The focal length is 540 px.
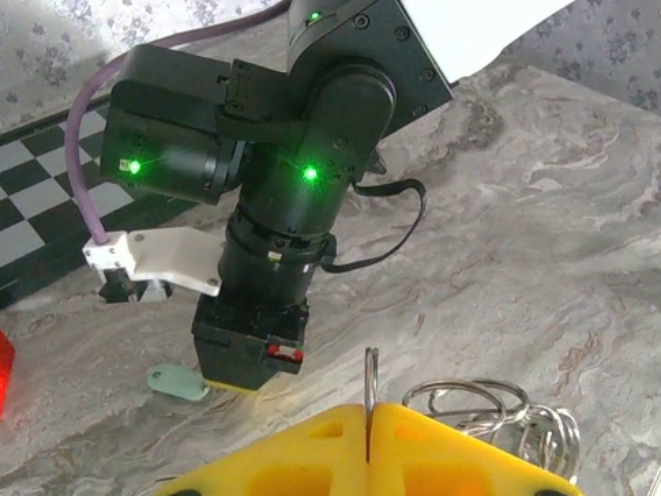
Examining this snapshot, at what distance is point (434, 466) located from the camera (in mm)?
70

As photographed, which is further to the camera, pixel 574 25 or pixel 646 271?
pixel 574 25

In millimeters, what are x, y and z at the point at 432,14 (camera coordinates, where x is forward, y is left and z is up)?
(214, -42, 96)

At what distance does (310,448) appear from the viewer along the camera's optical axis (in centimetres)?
7.5

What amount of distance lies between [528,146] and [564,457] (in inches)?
14.35

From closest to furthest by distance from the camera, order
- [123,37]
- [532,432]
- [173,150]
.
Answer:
[173,150], [532,432], [123,37]

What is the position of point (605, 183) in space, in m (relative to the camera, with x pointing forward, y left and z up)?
(0.561, -0.298, 0.070)

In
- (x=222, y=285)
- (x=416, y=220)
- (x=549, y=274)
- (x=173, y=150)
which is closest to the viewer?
(x=173, y=150)

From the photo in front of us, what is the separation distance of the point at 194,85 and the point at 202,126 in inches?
0.75

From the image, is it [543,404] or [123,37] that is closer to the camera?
[543,404]

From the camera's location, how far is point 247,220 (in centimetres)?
29.3

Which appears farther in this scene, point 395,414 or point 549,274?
point 549,274

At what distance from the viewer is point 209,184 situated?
268 millimetres

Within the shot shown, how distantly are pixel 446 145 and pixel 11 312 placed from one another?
0.458 meters

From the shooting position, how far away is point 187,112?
250 millimetres

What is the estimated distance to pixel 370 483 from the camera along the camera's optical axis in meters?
0.066

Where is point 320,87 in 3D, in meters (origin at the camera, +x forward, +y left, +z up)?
(0.223, 0.004, 0.067)

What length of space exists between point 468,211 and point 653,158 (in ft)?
0.824

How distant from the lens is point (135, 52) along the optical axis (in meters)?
0.253

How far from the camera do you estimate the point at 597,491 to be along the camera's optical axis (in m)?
0.346

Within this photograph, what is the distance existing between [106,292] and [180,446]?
4.96 inches

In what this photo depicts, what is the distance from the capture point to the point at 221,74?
0.862 feet

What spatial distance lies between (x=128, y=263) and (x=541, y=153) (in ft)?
1.550
